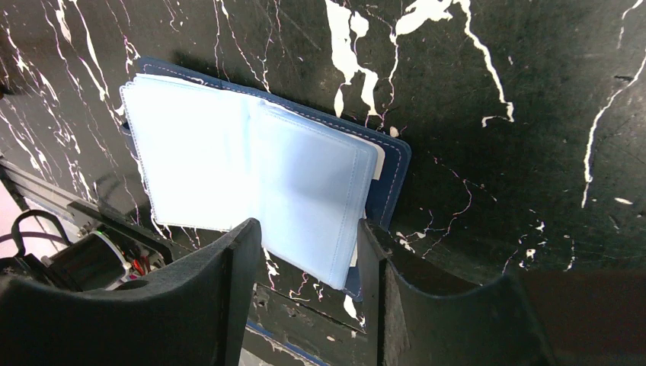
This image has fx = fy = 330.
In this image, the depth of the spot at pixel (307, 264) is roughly 19 centimeters.
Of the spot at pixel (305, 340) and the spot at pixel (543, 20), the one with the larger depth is the spot at pixel (305, 340).
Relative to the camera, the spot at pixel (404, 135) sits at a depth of 14 centimeters.
